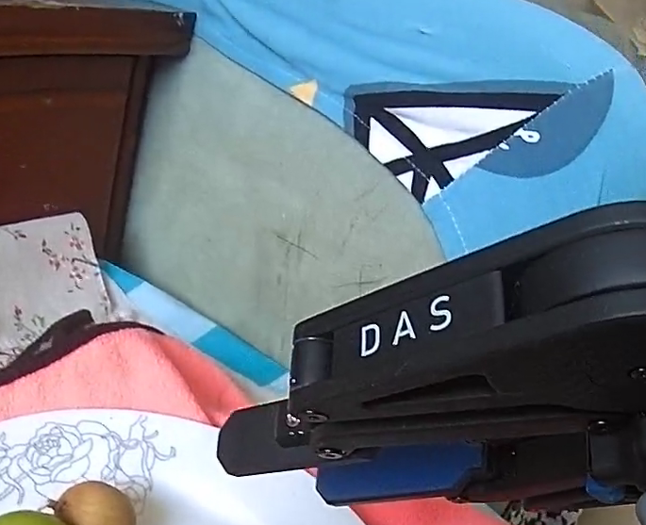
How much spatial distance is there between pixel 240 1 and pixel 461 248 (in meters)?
0.20

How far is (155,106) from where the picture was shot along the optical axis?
46.8 cm

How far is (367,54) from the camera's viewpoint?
35.8 centimetres

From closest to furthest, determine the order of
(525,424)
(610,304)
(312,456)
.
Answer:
(610,304) → (525,424) → (312,456)

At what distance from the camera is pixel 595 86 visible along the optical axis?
0.30m

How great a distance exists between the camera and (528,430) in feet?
0.43

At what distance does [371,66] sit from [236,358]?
18.7 cm

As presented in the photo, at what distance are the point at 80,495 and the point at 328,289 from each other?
20.5cm

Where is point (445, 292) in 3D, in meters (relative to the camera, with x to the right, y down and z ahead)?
(0.020, 0.005, 0.115)

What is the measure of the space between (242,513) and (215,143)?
9.88 inches

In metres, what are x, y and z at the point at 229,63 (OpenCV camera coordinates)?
(-0.054, -0.124, 0.422)

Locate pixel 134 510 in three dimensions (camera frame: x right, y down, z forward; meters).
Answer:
(-0.065, 0.085, 0.227)

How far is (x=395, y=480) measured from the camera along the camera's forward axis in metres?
0.19

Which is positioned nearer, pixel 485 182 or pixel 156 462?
pixel 156 462

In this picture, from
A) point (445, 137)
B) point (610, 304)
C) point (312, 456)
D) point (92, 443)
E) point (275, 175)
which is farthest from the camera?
point (275, 175)

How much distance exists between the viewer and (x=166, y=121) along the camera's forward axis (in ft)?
1.51

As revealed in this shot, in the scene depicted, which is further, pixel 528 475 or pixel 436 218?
pixel 436 218

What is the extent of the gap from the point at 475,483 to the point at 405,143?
20.1 centimetres

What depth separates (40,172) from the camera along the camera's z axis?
41.0 cm

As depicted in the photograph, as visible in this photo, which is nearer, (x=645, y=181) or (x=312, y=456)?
(x=312, y=456)

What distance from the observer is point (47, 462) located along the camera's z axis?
251 millimetres

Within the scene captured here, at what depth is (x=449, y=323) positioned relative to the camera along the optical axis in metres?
0.11

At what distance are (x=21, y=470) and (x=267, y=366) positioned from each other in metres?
0.19
